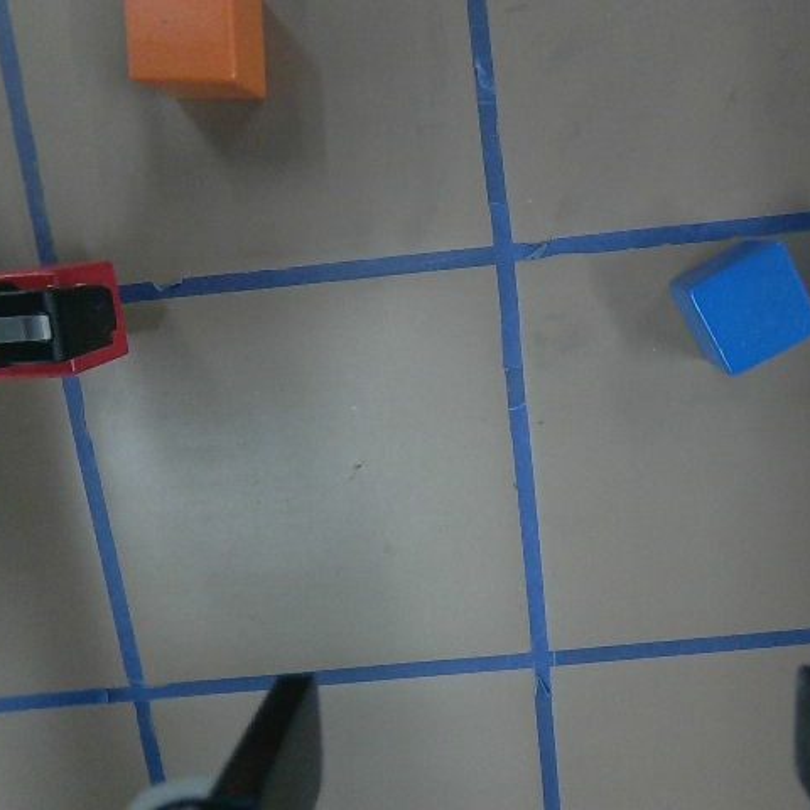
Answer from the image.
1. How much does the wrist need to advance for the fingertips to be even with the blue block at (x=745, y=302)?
approx. 222 millimeters
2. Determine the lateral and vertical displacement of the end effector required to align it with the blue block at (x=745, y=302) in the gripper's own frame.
106 millimeters to the right, 82 millimeters up
